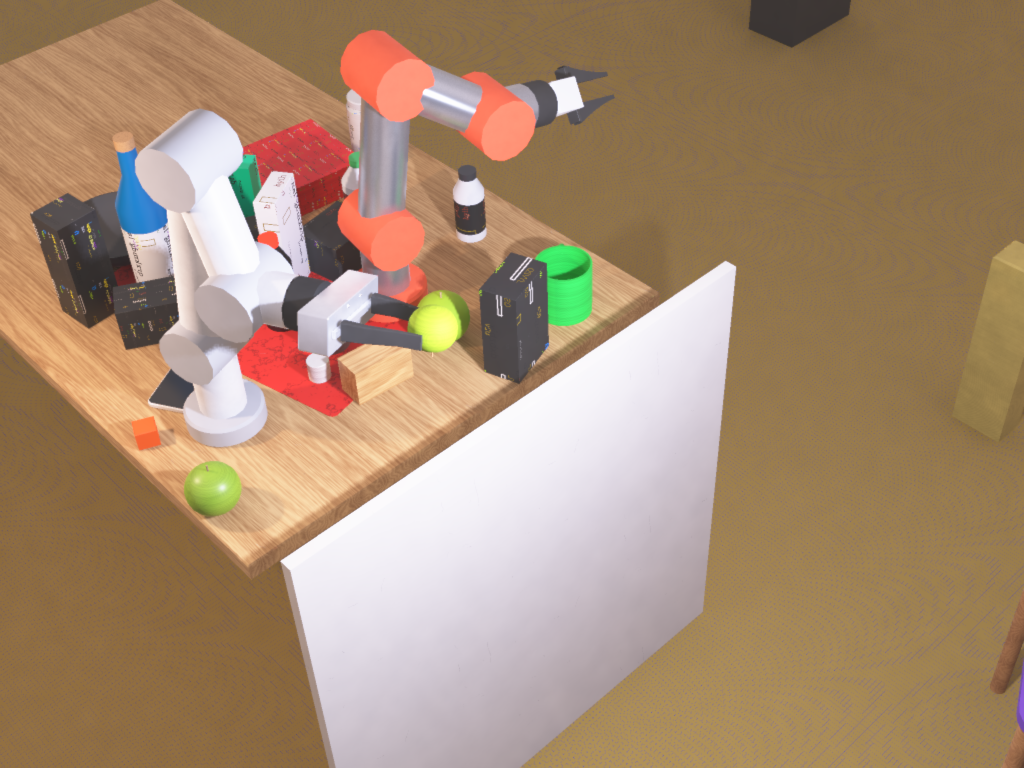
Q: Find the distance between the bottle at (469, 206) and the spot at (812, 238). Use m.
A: 1.45 m
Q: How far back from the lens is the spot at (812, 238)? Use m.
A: 3.44 m
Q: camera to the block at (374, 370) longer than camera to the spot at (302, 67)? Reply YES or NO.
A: NO
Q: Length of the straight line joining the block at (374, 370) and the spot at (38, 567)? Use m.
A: 1.13 m
